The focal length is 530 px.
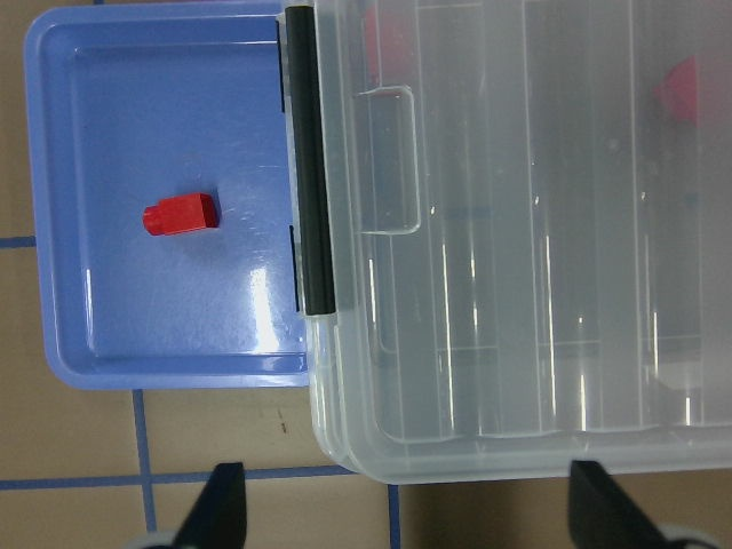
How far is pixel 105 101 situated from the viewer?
1.570ft

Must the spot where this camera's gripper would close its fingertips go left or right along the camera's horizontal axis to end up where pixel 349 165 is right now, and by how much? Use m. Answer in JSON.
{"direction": "left", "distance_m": 0.025}

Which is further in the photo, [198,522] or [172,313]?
[172,313]

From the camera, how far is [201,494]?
0.412 feet

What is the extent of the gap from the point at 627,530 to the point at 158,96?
1.607 feet

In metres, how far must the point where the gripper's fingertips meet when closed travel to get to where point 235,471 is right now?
0.053

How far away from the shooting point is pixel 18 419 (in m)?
0.509

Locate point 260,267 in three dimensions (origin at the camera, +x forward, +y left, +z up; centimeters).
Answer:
(48.9, 10.2, 0.6)

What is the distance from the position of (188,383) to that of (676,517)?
18.85 inches

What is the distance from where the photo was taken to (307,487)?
0.509 metres

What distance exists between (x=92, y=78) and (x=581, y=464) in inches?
20.08

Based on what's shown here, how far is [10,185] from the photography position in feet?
1.602

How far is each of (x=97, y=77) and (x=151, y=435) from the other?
336 millimetres

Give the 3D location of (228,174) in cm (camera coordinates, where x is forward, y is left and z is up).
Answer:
(48.2, 13.0, 9.1)

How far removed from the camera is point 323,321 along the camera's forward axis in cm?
31.7

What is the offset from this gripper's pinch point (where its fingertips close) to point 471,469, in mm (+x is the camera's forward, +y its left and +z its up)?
(160, -49, -60)

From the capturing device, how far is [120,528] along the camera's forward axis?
0.517 metres

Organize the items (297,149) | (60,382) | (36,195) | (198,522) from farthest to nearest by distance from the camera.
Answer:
(60,382), (36,195), (297,149), (198,522)

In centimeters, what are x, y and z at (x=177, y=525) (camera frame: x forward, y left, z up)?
(51.6, 18.9, -24.6)

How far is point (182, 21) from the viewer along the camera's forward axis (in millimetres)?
448

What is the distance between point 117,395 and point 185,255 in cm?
15.1

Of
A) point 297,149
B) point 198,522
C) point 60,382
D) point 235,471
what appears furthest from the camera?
point 60,382

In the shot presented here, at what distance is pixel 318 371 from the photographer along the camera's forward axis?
1.051 feet

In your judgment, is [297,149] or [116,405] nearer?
[297,149]

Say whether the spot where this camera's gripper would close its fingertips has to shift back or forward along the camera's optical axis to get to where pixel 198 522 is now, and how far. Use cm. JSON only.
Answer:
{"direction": "back", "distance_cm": 4.7}

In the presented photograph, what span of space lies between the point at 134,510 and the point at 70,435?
0.096 m
